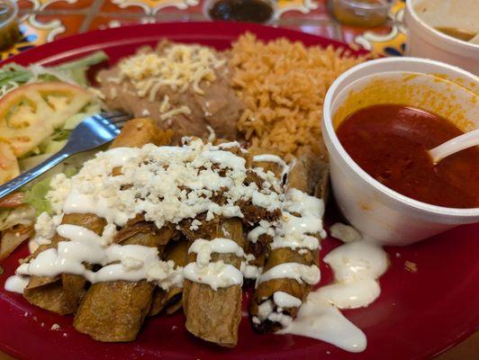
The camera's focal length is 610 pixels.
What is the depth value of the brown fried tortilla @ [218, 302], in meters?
Approx. 0.292 m

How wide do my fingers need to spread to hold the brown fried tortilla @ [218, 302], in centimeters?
Approx. 2.8 cm

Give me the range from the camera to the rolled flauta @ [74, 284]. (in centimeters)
Approx. 30.1 cm

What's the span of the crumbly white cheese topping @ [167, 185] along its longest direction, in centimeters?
Approx. 11.5 cm

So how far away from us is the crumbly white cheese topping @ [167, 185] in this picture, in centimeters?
Approx. 30.3 cm

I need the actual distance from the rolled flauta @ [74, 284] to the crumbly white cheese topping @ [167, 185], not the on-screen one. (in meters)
Approx. 0.066 m

